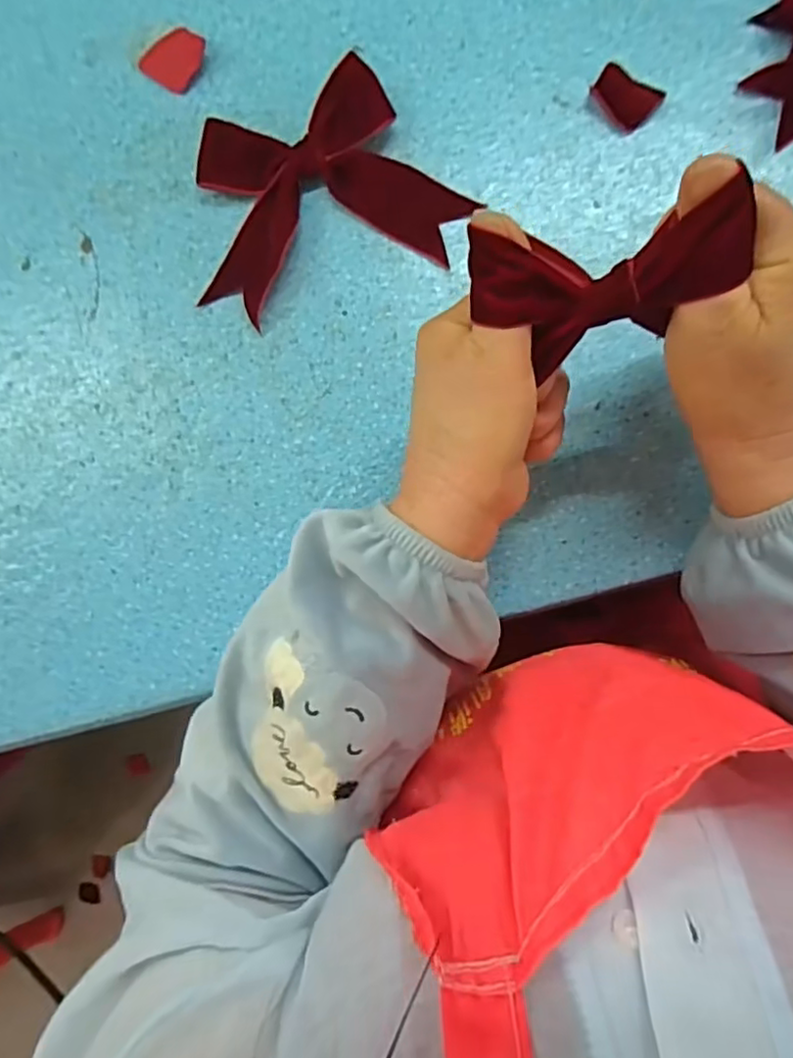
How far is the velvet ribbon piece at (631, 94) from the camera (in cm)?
33.4
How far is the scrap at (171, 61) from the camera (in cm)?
36.3
